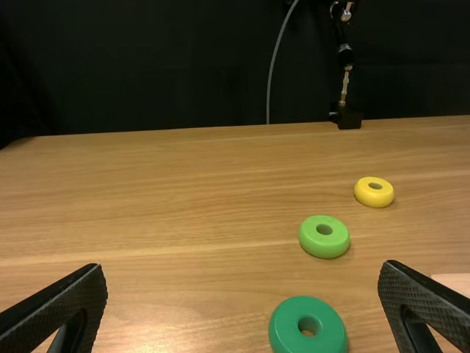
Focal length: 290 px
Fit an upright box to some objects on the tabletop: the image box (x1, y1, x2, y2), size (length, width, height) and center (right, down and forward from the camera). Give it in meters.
- light green ring: [299, 215, 350, 259]; [0.049, 0.045, 0.020]; [0.091, 0.066, 0.300] m

